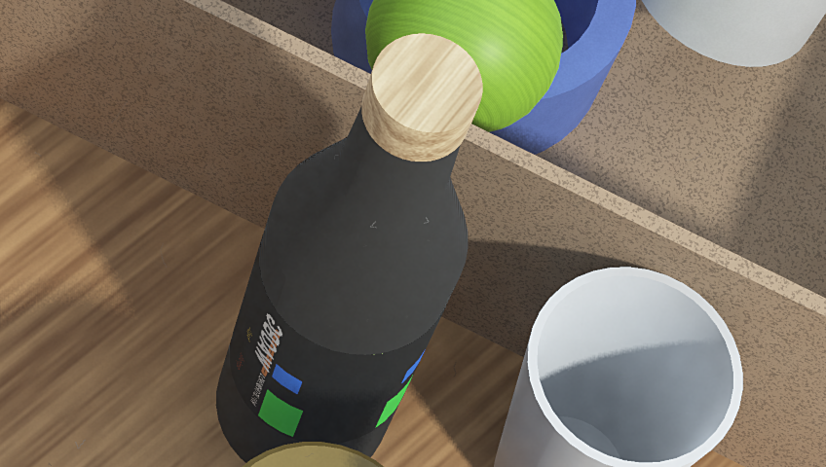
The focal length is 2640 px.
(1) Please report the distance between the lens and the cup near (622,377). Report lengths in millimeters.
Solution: Approximately 887 millimetres.
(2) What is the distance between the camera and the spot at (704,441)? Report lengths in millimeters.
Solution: Around 823 millimetres.
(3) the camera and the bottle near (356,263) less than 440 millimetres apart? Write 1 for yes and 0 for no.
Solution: 0
